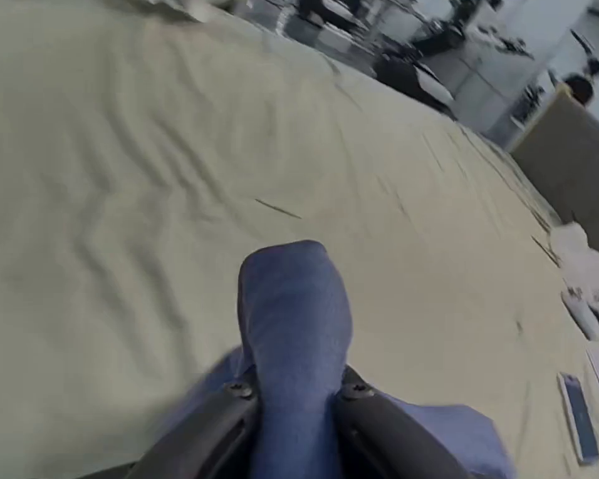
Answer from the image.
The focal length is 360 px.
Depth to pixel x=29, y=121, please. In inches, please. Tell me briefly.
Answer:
That's 11.9 inches.
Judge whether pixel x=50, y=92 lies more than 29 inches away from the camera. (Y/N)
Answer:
N
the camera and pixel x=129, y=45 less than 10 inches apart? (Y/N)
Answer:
N
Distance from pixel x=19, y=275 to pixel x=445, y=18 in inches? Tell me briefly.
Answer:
Approximately 120.2 inches.
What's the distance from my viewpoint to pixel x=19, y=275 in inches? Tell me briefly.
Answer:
Pixel x=19, y=275 sits about 8.3 inches away.
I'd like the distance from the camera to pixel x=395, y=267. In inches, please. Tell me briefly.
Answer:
Roughly 16.6 inches.
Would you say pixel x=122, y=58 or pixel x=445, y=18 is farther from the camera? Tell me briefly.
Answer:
My answer is pixel x=445, y=18.
